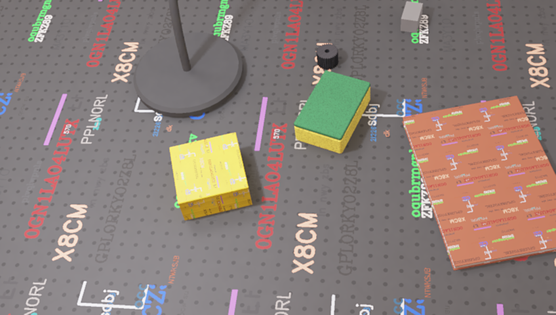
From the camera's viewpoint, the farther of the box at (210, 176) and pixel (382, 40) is pixel (382, 40).
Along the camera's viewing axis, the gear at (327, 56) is 104 cm out.
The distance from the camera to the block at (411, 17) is 107 cm.
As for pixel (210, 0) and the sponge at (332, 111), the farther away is pixel (210, 0).
